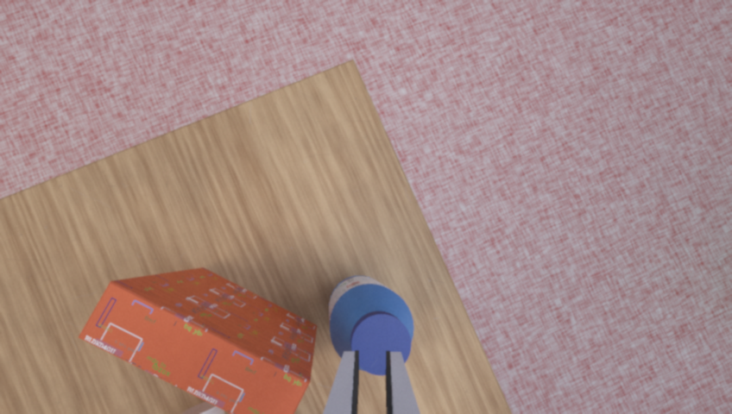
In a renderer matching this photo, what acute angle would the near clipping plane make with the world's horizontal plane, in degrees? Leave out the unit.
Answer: 7
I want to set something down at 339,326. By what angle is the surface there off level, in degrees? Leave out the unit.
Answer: 69
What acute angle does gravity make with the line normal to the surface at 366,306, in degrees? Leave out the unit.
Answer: 69
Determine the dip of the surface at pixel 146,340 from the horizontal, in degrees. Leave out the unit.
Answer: 0
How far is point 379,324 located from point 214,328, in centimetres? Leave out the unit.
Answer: 8
